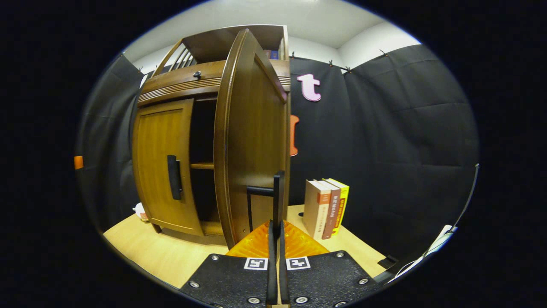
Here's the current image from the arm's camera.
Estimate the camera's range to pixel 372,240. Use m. Around 0.662 m.
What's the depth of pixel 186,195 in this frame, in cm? Somewhere near 36.7 cm.
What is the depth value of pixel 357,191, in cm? It's 95.0 cm away.
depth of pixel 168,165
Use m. The depth is 0.316 m.
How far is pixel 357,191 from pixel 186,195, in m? I'd say 1.150 m.
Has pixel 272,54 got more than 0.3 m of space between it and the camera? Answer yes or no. Yes
